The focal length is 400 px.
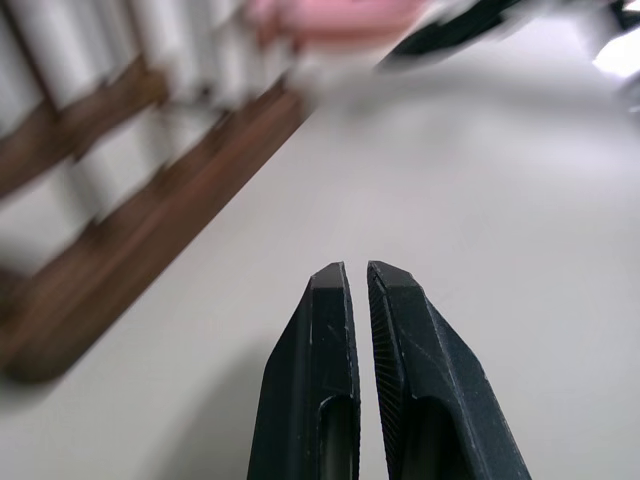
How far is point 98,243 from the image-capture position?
13.2cm

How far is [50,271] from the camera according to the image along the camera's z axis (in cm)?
12.2

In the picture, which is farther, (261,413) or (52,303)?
(52,303)

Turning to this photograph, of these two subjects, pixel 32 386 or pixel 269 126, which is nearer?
pixel 32 386

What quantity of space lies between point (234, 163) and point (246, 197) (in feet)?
0.055

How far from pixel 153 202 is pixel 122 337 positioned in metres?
0.051

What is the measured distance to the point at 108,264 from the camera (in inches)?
5.02

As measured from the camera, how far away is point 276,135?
0.695 ft

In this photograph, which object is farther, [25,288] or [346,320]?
[25,288]

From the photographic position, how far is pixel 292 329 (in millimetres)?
73

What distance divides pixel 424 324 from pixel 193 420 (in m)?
0.073

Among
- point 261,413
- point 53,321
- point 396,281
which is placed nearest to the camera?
point 261,413

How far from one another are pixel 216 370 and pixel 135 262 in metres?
0.049

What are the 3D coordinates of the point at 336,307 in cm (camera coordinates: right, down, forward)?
(0.3, 1.2, 7.4)

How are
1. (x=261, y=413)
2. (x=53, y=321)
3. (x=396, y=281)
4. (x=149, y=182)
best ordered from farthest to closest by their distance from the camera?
(x=149, y=182) → (x=53, y=321) → (x=396, y=281) → (x=261, y=413)

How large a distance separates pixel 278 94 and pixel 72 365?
0.552 feet

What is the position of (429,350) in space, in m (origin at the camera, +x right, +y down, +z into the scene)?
(0.018, 0.018, 0.066)

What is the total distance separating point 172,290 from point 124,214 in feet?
0.109

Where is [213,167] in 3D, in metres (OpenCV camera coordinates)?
(-0.046, -0.032, 0.171)

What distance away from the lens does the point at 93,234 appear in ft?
0.441

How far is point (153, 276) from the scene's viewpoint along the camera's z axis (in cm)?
14.4

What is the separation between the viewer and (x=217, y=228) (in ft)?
0.547

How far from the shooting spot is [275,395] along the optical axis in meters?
0.063
